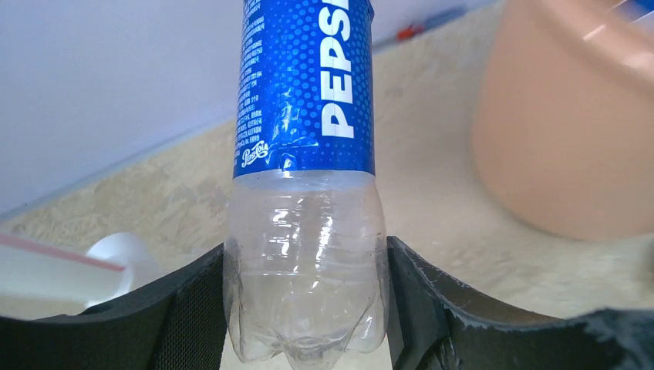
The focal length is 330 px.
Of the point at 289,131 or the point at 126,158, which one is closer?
the point at 289,131

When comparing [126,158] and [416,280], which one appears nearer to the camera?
[416,280]

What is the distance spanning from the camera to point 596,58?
0.15 m

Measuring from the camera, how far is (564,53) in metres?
0.17

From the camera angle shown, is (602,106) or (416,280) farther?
(602,106)

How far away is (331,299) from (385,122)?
0.35 m

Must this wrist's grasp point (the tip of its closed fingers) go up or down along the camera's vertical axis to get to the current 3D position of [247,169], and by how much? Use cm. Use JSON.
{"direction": "up", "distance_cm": 3.0}

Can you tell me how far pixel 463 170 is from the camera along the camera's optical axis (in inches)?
14.99

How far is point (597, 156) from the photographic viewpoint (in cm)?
20.1

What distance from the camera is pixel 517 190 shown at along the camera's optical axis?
0.30 meters

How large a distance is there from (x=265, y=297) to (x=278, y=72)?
0.08 metres

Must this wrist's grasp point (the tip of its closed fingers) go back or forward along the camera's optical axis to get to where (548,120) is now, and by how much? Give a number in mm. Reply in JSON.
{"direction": "forward", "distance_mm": 61}

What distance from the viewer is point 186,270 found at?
10.2 centimetres

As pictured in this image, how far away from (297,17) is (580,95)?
0.16m

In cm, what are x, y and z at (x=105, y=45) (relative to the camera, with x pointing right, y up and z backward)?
(-23.4, 14.6, -34.1)

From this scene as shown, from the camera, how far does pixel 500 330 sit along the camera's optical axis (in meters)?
0.05

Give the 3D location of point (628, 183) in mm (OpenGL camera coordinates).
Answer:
(188, 2, -208)

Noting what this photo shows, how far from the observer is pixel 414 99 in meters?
0.43

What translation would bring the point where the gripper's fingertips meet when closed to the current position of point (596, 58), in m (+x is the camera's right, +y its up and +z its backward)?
(0.132, 0.085, -0.007)

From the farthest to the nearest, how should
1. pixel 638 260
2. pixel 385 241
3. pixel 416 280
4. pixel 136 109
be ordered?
pixel 136 109
pixel 638 260
pixel 385 241
pixel 416 280

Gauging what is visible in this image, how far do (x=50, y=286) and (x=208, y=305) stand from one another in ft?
0.41

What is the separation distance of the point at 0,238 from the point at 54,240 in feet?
1.20

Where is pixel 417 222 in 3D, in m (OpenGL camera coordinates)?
(0.095, -0.040, -0.367)

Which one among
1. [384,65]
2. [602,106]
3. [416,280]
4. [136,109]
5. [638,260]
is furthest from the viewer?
[384,65]

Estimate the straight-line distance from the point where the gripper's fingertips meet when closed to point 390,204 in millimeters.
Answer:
244

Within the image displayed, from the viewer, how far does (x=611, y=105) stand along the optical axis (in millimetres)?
167

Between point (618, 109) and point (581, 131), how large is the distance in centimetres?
3.0
